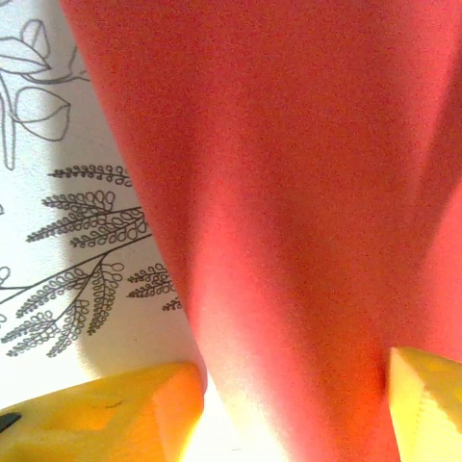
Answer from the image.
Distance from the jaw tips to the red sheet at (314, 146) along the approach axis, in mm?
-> 12 mm
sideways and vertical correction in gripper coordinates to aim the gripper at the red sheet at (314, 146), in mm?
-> right 5 mm, then up 53 mm
